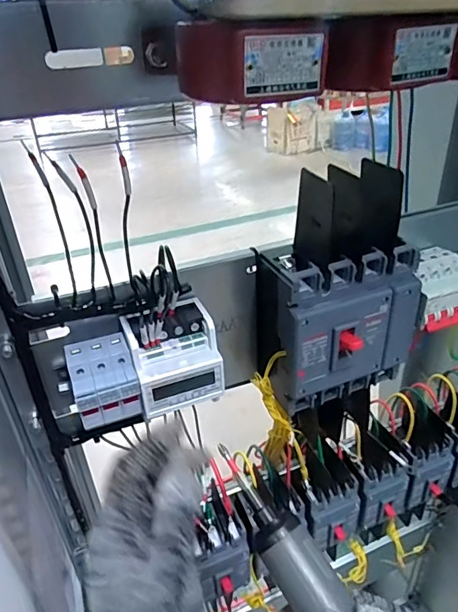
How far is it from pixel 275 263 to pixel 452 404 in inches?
17.31

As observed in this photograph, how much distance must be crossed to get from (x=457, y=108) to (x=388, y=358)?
0.39 m

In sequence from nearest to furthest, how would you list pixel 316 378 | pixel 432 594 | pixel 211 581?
1. pixel 316 378
2. pixel 211 581
3. pixel 432 594

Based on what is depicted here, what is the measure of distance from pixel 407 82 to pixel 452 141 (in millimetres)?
438

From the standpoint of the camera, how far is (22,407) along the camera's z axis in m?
0.42

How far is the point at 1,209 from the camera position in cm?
47.6

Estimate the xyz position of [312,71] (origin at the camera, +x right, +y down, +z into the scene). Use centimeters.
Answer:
(4.7, -13.2, 25.8)

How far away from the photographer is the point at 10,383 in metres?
0.41

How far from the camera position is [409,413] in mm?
667

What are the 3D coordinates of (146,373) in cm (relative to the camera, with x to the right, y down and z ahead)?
(-7.0, 5.8, 39.1)

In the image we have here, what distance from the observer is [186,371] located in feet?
1.31

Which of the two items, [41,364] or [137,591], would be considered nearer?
[137,591]

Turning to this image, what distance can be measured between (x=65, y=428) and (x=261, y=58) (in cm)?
37.5

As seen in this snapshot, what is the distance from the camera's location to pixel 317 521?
605 millimetres

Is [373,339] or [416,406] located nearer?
[373,339]

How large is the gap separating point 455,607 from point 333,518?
2.153ft

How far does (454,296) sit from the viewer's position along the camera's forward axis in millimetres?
485

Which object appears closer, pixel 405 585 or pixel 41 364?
pixel 41 364

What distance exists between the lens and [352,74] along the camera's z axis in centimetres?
29.6

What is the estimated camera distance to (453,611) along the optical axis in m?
1.02

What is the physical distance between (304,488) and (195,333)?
319mm

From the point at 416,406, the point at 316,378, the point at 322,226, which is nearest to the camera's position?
the point at 322,226

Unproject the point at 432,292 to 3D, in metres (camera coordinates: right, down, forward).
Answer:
(0.213, -0.014, 0.478)
